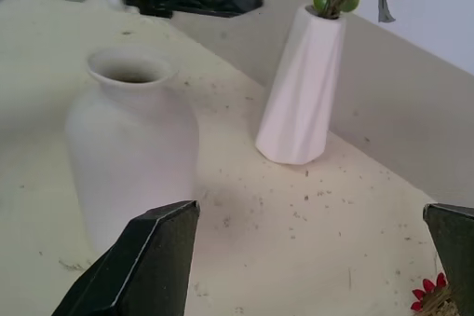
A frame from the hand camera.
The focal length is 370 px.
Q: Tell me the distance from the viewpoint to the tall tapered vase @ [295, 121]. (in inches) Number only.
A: 13.5
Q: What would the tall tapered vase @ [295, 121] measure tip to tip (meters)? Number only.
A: 0.140
